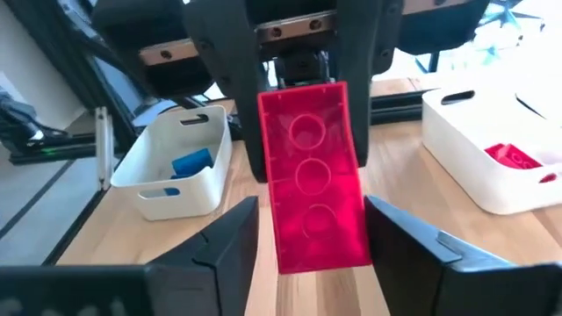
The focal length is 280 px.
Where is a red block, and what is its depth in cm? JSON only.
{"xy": [311, 162], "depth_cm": 10.3}
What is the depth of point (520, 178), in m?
0.300
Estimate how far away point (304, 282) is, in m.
0.317
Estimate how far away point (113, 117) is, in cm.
52.7
